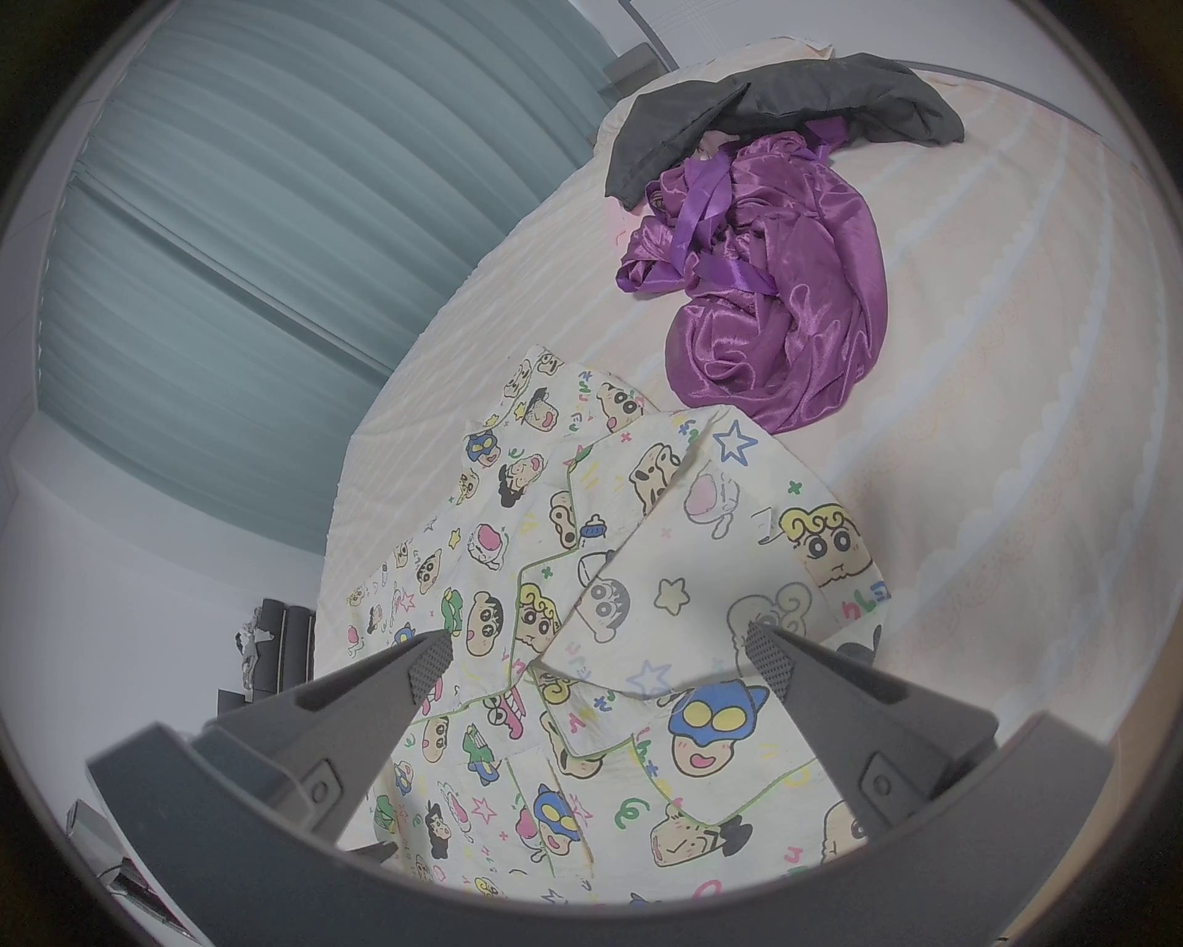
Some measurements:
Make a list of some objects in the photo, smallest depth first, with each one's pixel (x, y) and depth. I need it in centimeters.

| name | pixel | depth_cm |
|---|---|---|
| purple satin garment | [778, 259] | 17.4 |
| white cartoon print pajamas | [598, 565] | 20.5 |

